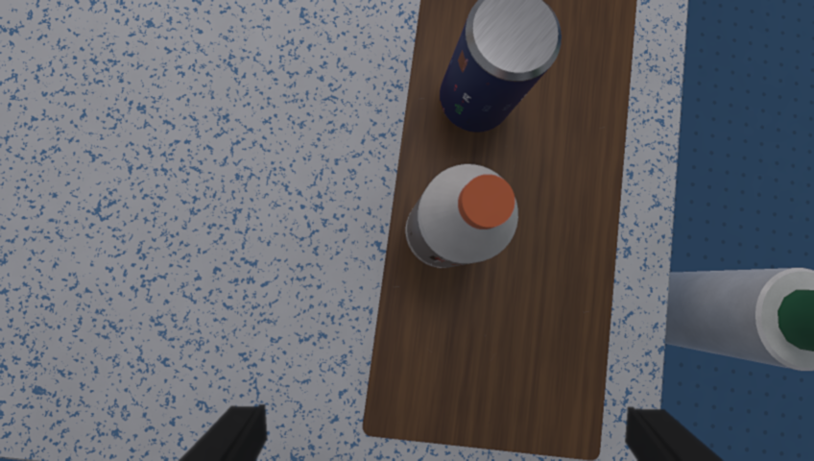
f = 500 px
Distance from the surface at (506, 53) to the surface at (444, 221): 12.2 cm
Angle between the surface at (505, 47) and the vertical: 90°
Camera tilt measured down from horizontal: 82°
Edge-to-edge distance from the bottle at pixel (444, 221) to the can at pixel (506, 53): 5.9 cm
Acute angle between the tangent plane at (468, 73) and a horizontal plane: 90°
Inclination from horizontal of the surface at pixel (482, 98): 90°
